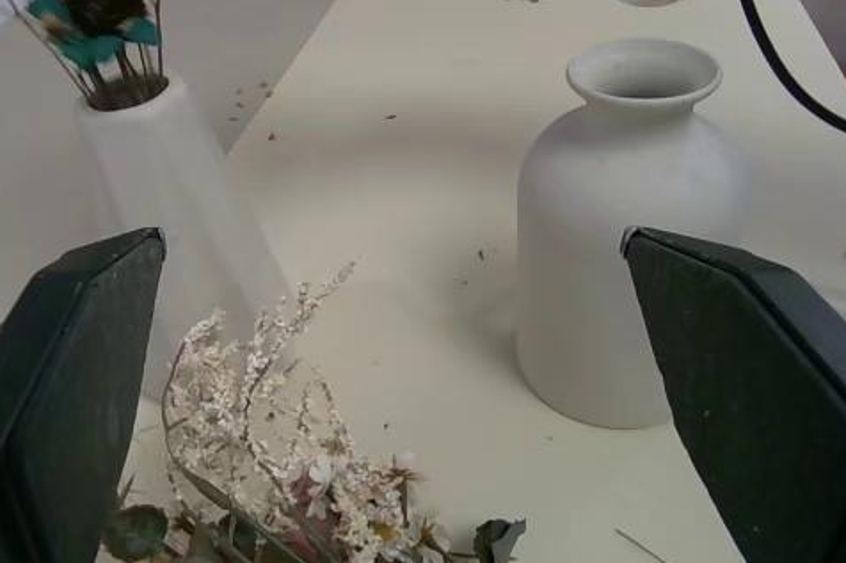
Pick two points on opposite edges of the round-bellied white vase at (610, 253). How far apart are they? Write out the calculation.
Physical span ~ 14.3 cm
Opposite edges: (553, 405), (688, 47)
Span in pixels = sqrt((688 - 553)**2 + (405 - 47)**2) = 383 px
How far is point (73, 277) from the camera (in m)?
0.078
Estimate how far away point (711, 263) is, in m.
0.083
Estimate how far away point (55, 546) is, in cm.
6.6
